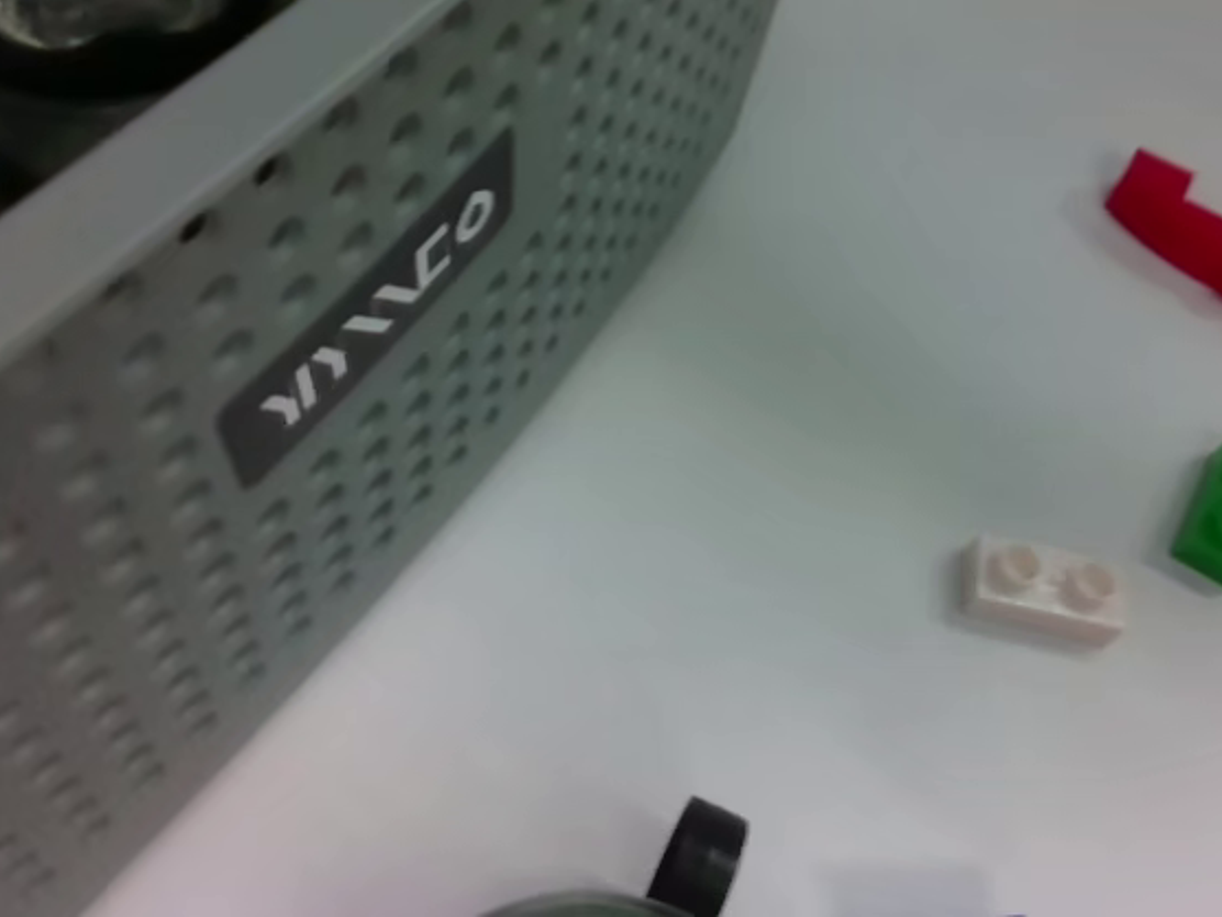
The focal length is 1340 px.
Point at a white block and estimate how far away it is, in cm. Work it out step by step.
Location: (1045, 588)
Endpoints: (964, 570), (1123, 608)
Apparent size = √((1123 - 964)² + (608 - 570)²) = 163 px
True size ≈ 3.3 cm
Distance from the camera = focal length · true size / apparent size = 1340 · 3.3 / 163 = 27.1 cm
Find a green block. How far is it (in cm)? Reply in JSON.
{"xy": [1220, 542], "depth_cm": 29.4}
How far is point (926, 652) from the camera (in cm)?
28.0
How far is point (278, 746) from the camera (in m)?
0.250
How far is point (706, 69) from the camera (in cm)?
26.4
